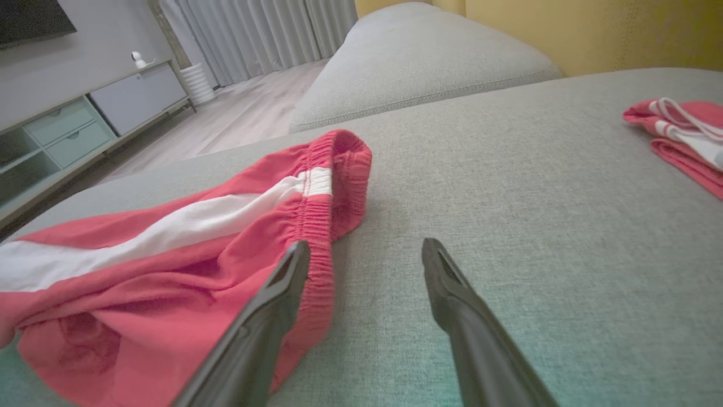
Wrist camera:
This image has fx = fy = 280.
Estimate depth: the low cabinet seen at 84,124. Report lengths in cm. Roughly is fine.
around 172 cm
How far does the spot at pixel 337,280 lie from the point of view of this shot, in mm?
around 162 mm
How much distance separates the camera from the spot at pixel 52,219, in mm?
around 379 mm
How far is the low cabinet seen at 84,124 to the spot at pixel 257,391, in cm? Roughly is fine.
around 253 cm
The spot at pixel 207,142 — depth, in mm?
around 1829 mm
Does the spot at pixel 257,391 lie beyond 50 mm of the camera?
yes
